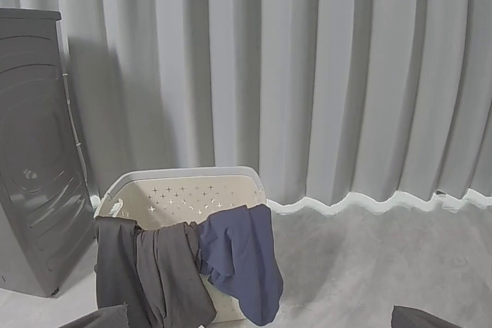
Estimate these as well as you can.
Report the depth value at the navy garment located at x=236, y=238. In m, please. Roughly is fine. The camera is 0.53m from the navy garment located at x=236, y=238.
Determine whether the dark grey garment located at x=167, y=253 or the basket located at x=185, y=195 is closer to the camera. The dark grey garment is in front.
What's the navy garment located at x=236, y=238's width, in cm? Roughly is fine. Looks like 15cm.
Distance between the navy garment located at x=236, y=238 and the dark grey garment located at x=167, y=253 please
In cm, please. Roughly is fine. 14cm
